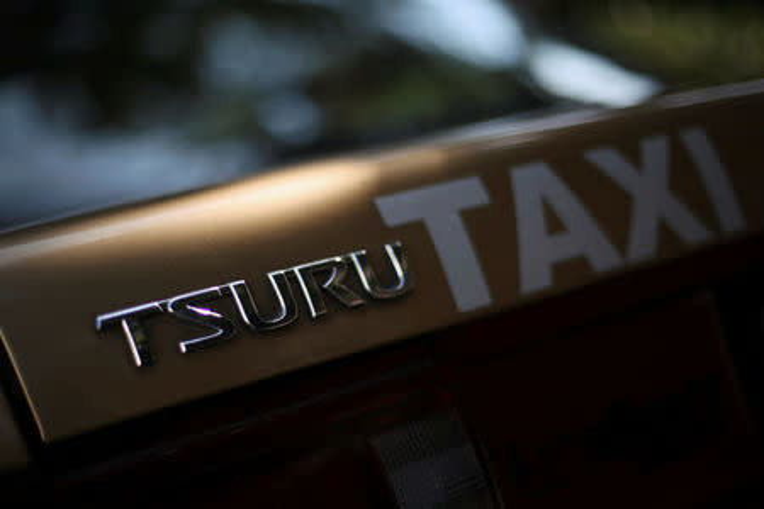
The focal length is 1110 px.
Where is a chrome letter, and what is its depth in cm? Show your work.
Position in the image: (253, 311)
Endpoints: (235, 301), (296, 304)
Size in pixels = √((296 − 235)² + (304 − 301)²) = 61 px
Physical size ≈ 2.7 cm
Distance from the camera = focal length × physical size / size in pixels = 1110 × 2.7 / 61 = 49.1 cm
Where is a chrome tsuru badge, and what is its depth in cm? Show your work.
Position in the image: (248, 311)
Endpoints: (95, 328), (408, 270)
Size in pixels = √((408 − 95)² + (328 − 270)²) = 318 px
Physical size ≈ 14.3 cm
Distance from the camera = focal length × physical size / size in pixels = 1110 × 14.3 / 318 = 49.9 cm
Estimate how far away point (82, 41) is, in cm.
66.0
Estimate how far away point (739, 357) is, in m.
0.590
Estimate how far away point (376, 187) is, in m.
0.529
